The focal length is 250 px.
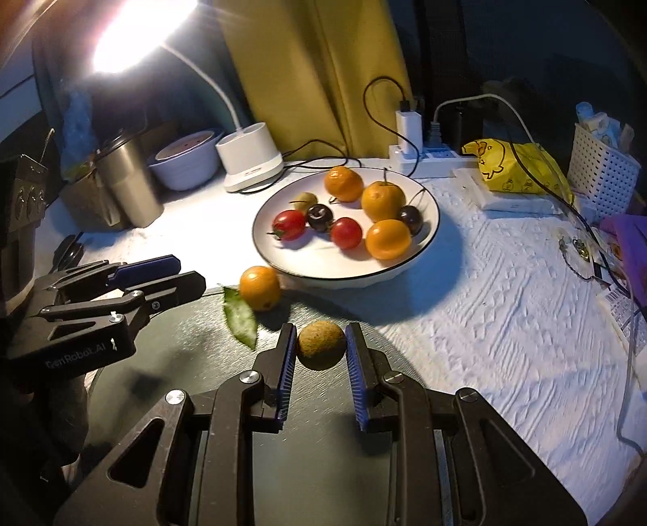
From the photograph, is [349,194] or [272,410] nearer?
[272,410]

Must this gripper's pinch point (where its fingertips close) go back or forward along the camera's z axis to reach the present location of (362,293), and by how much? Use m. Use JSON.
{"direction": "forward", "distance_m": 0.063}

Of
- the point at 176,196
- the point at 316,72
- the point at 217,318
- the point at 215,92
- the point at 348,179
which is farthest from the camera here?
the point at 176,196

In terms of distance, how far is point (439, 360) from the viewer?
0.468 ft

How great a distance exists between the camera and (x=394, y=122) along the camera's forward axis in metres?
0.309

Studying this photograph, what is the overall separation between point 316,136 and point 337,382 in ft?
1.213

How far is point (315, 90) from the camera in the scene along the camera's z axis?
29.6 centimetres

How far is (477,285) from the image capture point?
0.174m

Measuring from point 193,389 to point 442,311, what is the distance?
7.65 inches

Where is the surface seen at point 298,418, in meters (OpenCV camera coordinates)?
(-0.013, 0.094, 0.131)

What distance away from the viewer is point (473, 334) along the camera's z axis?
5.83 inches

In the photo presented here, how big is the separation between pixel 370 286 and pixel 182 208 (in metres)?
0.333

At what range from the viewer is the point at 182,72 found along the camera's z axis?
325 mm

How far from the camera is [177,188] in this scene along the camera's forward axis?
0.388 metres

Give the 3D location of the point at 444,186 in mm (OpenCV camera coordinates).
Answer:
(157, -99, 277)

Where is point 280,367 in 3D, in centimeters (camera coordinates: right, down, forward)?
(-1.5, 3.7, 8.6)

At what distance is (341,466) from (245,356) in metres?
0.102

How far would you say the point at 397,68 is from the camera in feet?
0.784

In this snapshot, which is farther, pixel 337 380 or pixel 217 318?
pixel 217 318

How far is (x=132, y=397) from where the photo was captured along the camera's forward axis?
0.147 m

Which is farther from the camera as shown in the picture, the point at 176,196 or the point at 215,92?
the point at 176,196

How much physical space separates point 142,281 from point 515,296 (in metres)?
0.291

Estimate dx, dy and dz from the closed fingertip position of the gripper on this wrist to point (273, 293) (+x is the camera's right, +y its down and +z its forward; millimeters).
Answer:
(-35, -16, 51)

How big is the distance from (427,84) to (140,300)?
1.460 ft

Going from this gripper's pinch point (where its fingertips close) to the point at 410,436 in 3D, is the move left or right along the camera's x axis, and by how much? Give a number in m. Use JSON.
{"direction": "right", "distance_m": 0.022}

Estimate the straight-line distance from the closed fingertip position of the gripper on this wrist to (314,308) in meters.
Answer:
0.060

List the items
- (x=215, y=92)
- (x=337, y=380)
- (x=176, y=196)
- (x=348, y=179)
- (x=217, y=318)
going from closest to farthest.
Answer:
(x=337, y=380)
(x=217, y=318)
(x=348, y=179)
(x=215, y=92)
(x=176, y=196)
